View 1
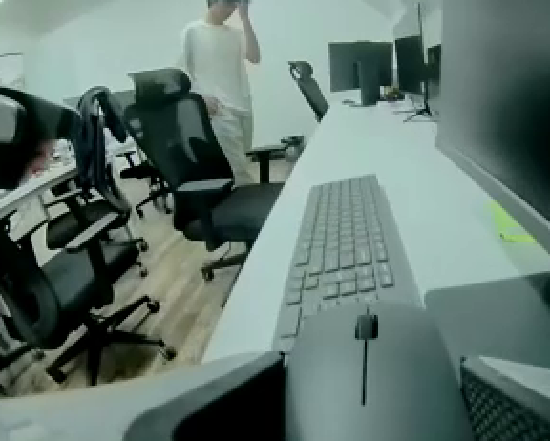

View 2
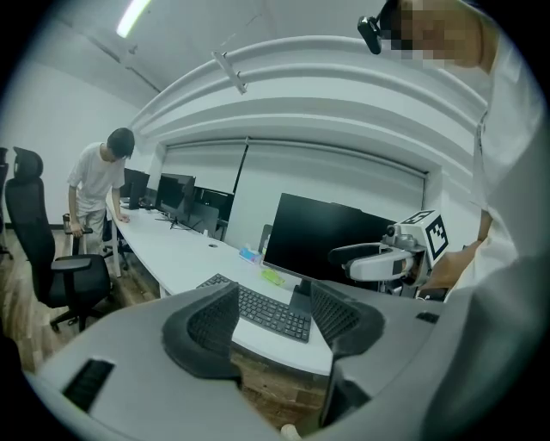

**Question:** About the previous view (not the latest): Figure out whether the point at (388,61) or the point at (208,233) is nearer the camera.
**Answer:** point at (208,233)

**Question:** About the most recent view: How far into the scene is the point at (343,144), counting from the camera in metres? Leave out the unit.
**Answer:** 0.94

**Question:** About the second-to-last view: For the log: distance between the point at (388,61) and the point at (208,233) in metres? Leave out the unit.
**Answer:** 1.65

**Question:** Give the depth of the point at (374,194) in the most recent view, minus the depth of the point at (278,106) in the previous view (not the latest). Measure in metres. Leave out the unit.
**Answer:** -2.59

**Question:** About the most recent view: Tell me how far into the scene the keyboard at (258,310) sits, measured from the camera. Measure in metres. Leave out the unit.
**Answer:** 0.39

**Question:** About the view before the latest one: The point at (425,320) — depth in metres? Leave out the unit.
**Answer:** 0.09

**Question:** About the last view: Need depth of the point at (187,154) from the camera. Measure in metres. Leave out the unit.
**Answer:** 1.56

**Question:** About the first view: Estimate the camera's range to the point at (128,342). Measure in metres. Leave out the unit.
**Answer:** 1.26

